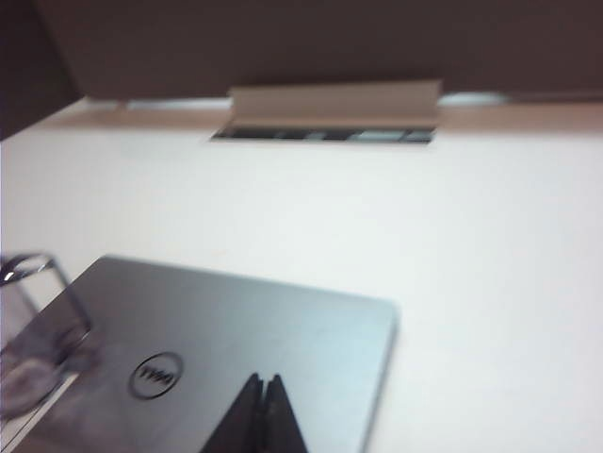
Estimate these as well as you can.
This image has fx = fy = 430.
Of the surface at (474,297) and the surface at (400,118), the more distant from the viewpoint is the surface at (400,118).
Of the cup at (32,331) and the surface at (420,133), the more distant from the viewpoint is the surface at (420,133).
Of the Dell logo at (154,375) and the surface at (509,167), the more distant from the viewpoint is the surface at (509,167).
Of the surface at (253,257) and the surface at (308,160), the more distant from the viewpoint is the surface at (308,160).
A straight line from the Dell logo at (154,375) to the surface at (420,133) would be 48 cm long.
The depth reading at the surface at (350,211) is 49 cm.
